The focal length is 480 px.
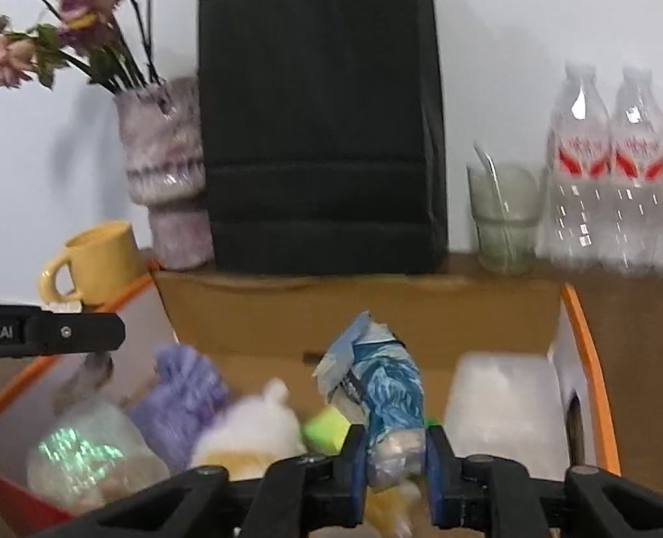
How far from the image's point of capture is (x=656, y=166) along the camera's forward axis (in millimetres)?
396

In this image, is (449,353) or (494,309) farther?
(449,353)

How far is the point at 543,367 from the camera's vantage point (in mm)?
260

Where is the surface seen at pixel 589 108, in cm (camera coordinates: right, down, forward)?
(25.4, -17.1, 41.9)

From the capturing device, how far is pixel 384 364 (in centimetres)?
14.7

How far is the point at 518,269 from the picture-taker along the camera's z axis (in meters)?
0.49

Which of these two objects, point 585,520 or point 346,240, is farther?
point 346,240

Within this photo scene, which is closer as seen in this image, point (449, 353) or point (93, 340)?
point (93, 340)

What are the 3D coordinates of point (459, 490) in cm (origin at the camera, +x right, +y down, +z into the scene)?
(2.5, 4.4, 8.6)

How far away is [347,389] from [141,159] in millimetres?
492

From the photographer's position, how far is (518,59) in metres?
0.47

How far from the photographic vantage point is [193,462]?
0.694 ft

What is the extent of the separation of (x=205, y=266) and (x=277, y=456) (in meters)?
0.44

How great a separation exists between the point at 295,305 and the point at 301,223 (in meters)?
0.17

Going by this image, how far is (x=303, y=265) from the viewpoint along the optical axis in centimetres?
52.5

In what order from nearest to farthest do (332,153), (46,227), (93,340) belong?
(93,340) < (332,153) < (46,227)

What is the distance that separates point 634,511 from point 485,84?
509 mm

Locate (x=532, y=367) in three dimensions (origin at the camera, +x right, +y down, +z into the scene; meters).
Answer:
(0.118, 0.057, 0.261)

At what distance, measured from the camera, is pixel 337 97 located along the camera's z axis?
1.466ft

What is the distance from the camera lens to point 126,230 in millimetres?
555

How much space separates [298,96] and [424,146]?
0.14 meters

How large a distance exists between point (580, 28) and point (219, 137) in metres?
0.41

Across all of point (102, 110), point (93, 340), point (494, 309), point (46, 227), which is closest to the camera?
point (93, 340)
